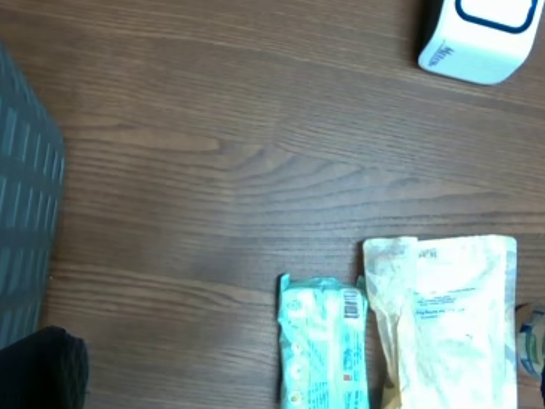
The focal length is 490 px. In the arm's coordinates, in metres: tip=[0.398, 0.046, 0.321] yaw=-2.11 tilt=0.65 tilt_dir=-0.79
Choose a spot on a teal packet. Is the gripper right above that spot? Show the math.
Teal packet: pixel (324, 305)
Where the gripper would land: (237, 288)
Error right in the image ≈ 0.071 m
Error up in the image ≈ -0.013 m
Image right, in the arm's axes = (cos(yaw), sin(yaw)) = (cos(-2.11), sin(-2.11)) = (-0.513, -0.858)
Image up, in the arm's axes = (-sin(yaw), cos(yaw)) = (0.858, -0.513)
Move = error right × image right + error up × image up = 0.071 × (-0.513, -0.858) + (-0.013) × (0.858, -0.513) = (-0.048, -0.054) m
Goal = tip + move = (0.398, 0.046) + (-0.048, -0.054) = (0.350, -0.008) m
Length of the move = √((-0.048)² + (-0.054)²) = 0.072 m
Lined up (within 0.02 m)? 0.072 ≥ 0.02, so no
